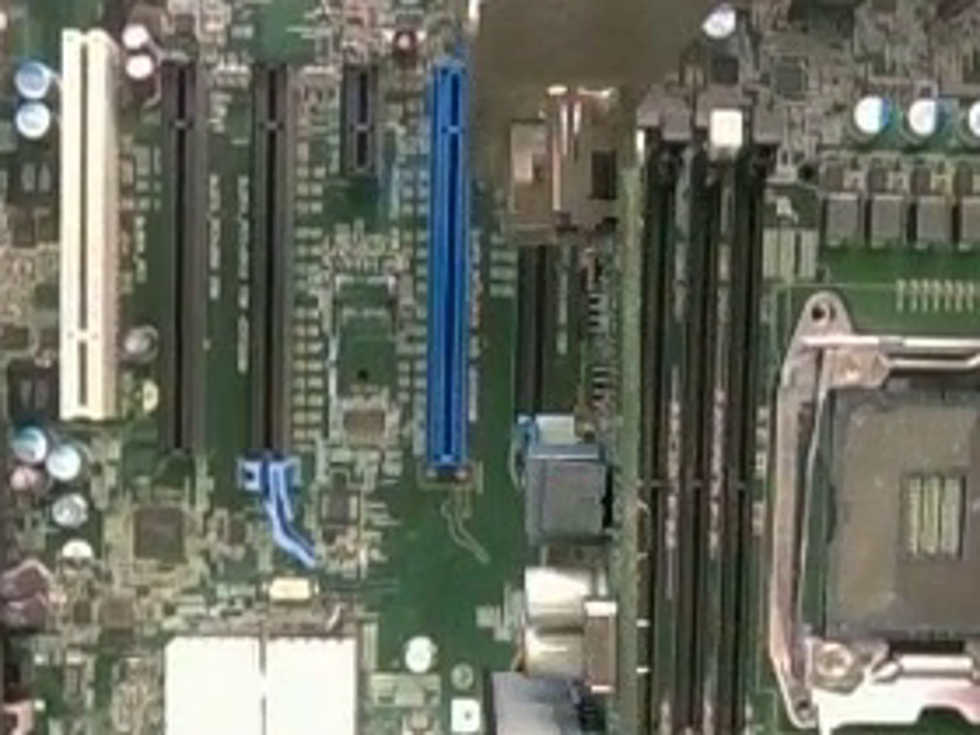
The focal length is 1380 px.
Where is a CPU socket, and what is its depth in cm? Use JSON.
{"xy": [929, 456], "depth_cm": 32.4}
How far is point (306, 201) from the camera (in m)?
0.318
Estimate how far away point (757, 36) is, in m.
0.317
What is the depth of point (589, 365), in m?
0.320
